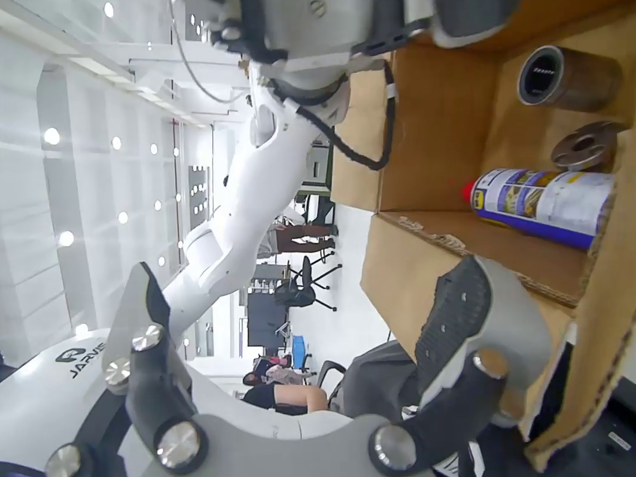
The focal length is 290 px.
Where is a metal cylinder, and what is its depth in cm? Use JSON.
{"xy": [570, 84], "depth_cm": 21.7}
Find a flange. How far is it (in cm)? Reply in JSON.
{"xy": [586, 143], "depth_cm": 23.9}
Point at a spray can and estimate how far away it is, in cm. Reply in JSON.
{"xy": [544, 201], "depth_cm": 24.6}
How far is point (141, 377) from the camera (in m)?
0.07
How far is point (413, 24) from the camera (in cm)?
12.6
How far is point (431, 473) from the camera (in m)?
0.05
